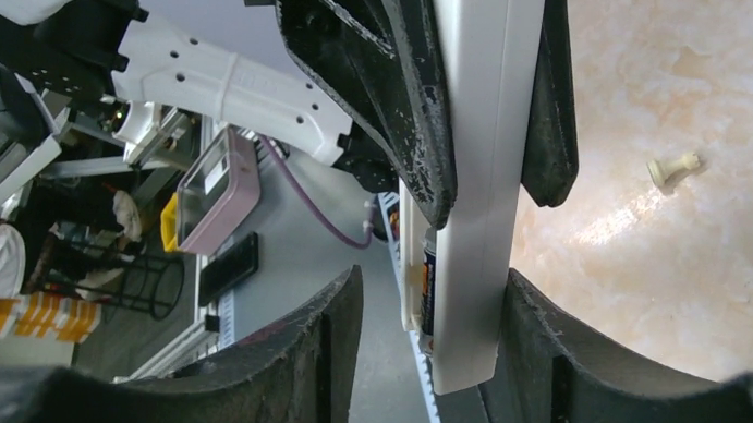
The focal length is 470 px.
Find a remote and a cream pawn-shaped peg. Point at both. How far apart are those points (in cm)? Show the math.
Remote: pixel (229, 269), depth ≈ 80.9 cm
Cream pawn-shaped peg: pixel (662, 168), depth ≈ 39.6 cm
Gap in the image plane ≈ 56.9 cm
Depth gap = 80.9 − 39.6 = 41.3 cm
Straight-line distance = √(gap in the image plane² + depth gap²) = √(56.9² + 41.3²) = 70.3 cm
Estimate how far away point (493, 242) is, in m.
0.118
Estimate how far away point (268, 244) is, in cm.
77.4
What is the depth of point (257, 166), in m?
0.886
